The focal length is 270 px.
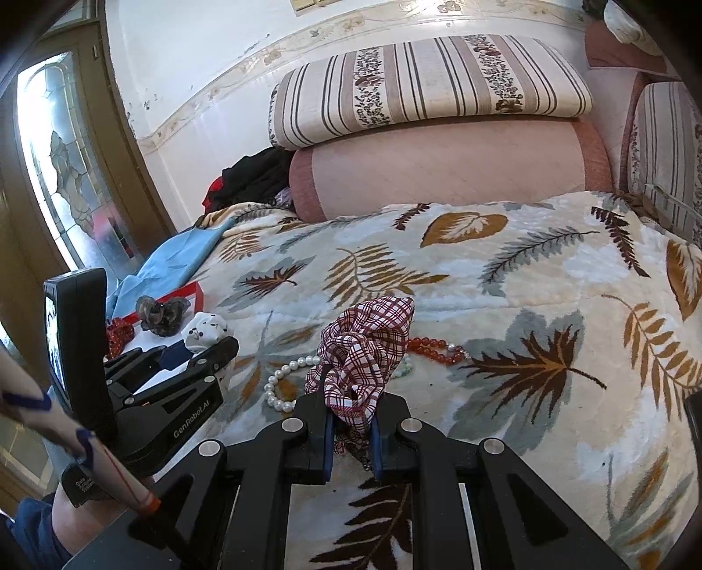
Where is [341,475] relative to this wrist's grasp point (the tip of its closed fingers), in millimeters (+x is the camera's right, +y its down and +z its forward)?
(-5, 87, 34)

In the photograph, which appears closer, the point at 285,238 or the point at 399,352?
the point at 399,352

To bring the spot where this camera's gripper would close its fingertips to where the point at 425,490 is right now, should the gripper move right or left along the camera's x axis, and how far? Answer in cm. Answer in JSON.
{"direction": "right", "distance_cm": 1.8}

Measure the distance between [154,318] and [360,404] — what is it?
389mm

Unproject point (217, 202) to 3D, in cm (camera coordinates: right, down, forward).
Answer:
(-45.2, -34.9, 82.1)

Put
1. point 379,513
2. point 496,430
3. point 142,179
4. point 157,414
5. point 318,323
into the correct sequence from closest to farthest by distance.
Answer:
point 157,414 → point 379,513 → point 496,430 → point 318,323 → point 142,179

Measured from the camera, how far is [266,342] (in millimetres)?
300

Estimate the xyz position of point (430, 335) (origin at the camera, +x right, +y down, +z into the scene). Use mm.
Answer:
(80, 31, 248)

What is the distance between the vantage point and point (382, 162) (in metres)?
0.520

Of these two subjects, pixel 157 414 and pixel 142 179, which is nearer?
pixel 157 414

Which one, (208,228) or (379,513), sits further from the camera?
(208,228)

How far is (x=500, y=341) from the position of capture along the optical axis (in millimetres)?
216

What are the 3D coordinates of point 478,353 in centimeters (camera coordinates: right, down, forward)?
(11.6, 4.5, 21.4)

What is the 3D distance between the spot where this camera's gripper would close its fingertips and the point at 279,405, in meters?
0.128

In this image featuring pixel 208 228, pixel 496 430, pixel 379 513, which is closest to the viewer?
pixel 379 513

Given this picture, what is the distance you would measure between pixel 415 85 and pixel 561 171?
34.6 centimetres

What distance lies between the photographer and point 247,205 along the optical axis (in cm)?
69.6

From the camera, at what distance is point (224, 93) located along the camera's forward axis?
0.725 meters

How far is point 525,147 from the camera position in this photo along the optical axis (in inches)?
15.28

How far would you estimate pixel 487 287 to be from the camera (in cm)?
27.1

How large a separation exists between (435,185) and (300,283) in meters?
0.355

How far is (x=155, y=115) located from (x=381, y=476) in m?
1.556

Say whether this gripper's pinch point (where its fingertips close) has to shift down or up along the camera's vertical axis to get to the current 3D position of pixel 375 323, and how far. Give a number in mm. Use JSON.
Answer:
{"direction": "up", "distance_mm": 27}

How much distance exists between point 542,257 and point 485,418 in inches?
9.22

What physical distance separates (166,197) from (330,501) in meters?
1.464

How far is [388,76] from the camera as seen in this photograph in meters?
0.414

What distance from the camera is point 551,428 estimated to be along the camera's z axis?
137 millimetres
